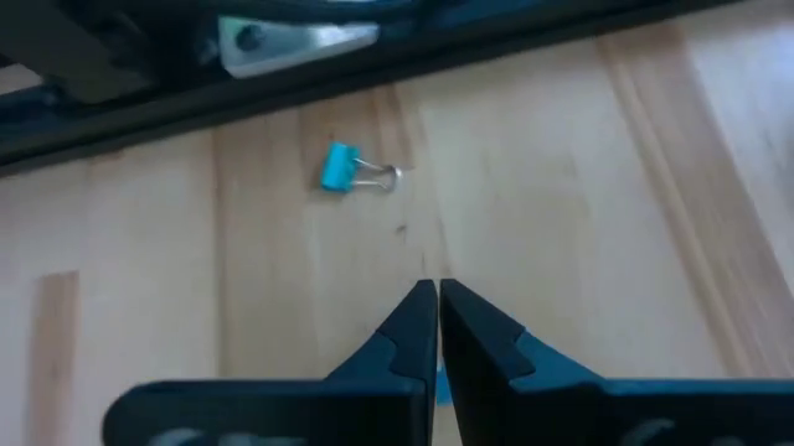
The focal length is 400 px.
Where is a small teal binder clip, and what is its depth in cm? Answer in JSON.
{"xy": [345, 162], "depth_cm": 13.6}
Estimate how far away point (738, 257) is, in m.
0.11
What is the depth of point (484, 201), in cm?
13.0
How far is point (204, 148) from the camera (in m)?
0.15
